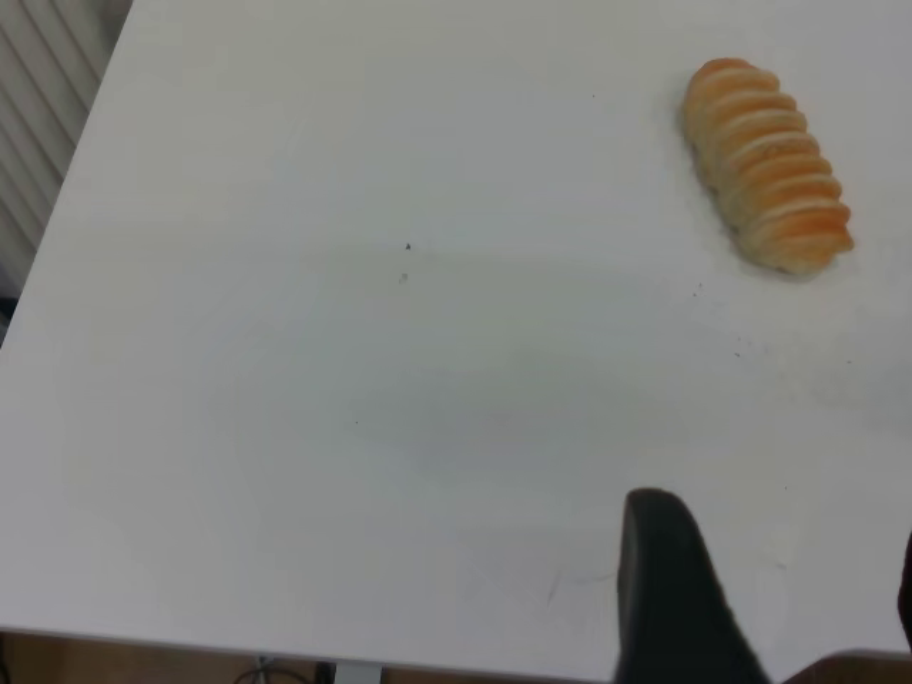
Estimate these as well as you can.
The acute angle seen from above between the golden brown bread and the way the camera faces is 13°.
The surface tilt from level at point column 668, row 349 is 0°.
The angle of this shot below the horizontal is 62°.
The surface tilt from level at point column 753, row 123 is 8°.
